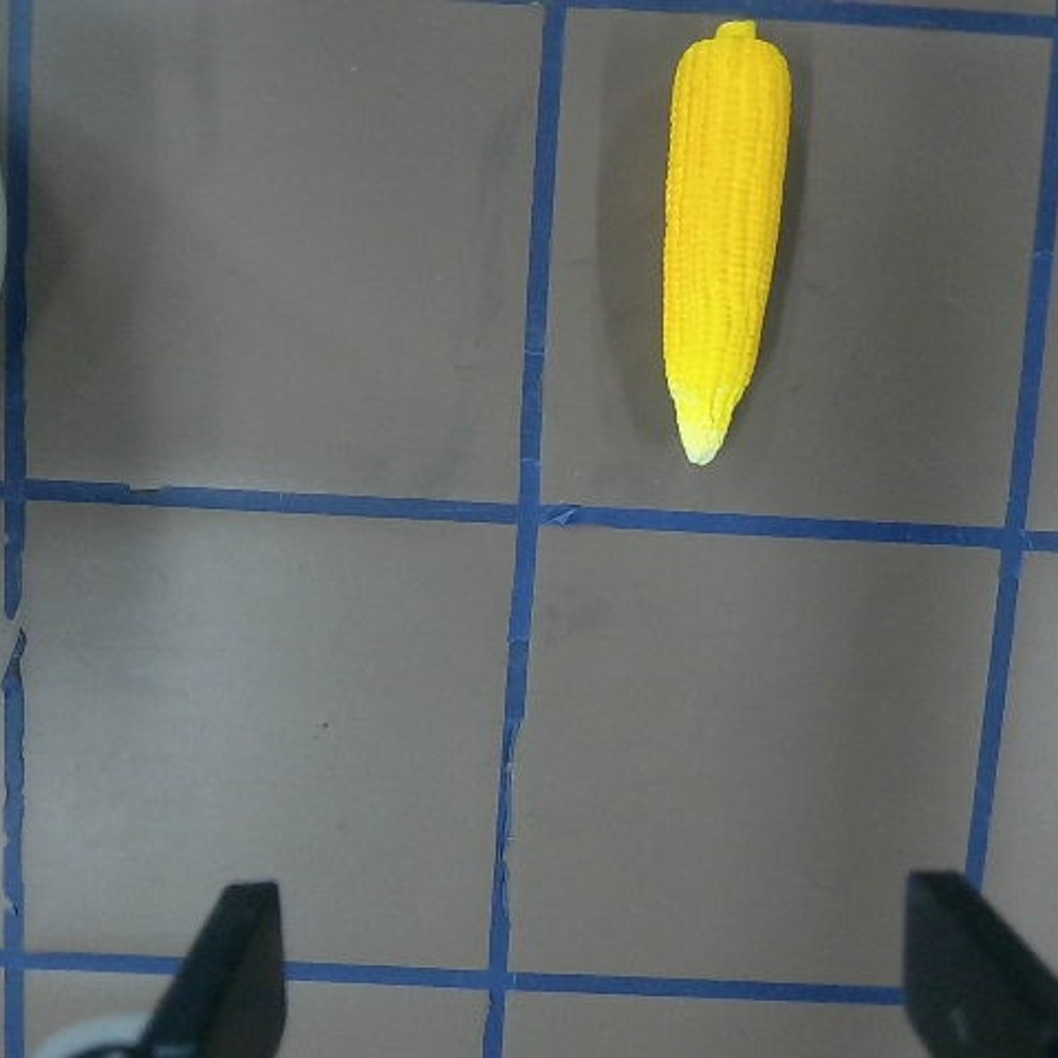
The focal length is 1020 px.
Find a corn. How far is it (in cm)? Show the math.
Pixel: (730, 120)
Opposite edges: (667, 238), (775, 247)
Size in the image = sqrt((775 - 667)**2 + (247 - 238)**2) = 108 px
Physical size ~ 4.6 cm
Distance = focal length * physical size / size in the image = 1020 * 4.6 / 108 = 43.4 cm
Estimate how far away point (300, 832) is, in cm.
50.9
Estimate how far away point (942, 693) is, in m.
0.505
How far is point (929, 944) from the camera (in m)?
0.137
